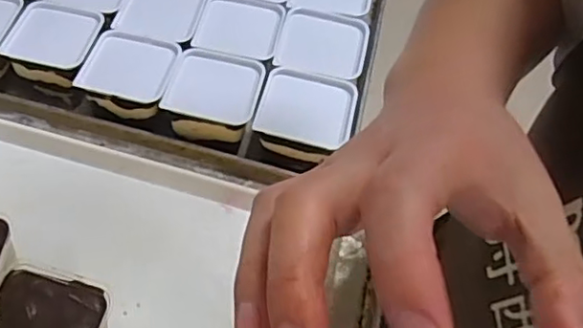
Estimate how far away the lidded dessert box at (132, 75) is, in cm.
67.0
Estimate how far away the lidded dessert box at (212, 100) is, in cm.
65.3
